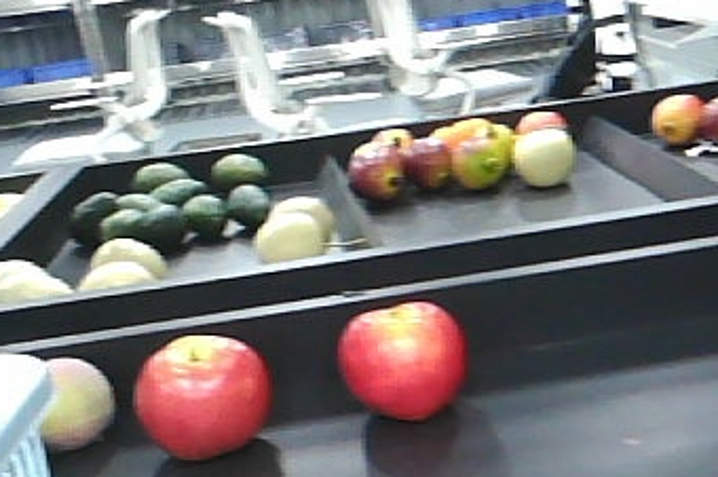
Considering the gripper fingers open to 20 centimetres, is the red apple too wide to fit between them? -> no
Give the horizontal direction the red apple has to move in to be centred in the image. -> right
